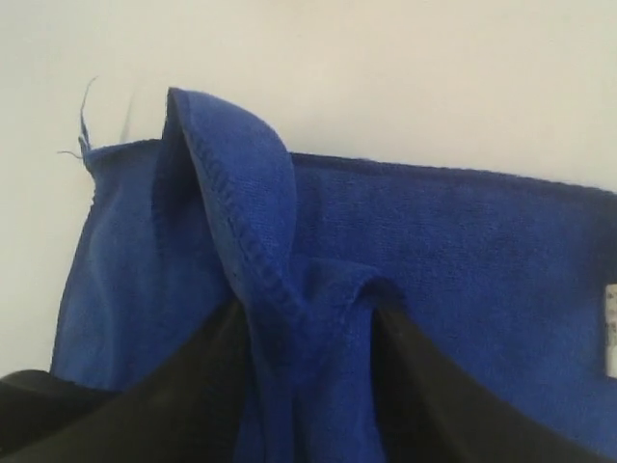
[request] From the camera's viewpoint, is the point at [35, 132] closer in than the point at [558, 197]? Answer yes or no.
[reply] no
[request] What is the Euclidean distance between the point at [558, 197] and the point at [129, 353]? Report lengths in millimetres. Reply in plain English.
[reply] As the crow flies, the point at [558, 197] to the point at [129, 353] is 198 mm.
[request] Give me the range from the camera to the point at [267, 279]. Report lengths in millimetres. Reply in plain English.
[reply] From the lens, the point at [267, 279] is about 119 mm away.
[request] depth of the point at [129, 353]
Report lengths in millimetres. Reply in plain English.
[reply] The point at [129, 353] has a depth from the camera of 231 mm.
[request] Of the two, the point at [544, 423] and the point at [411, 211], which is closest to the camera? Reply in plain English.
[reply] Of the two, the point at [544, 423] and the point at [411, 211], the one nearest the camera is the point at [544, 423].
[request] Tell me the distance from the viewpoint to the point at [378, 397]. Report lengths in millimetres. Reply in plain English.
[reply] Along the camera's viewing axis, the point at [378, 397] is 108 mm out.
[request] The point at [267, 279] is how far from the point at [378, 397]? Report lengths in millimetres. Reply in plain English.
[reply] The estimated distance from the point at [267, 279] to the point at [378, 397] is 38 mm.
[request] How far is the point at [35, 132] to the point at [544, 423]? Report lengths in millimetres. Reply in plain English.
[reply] In the real scene, the point at [35, 132] and the point at [544, 423] are separated by 351 mm, point to point.
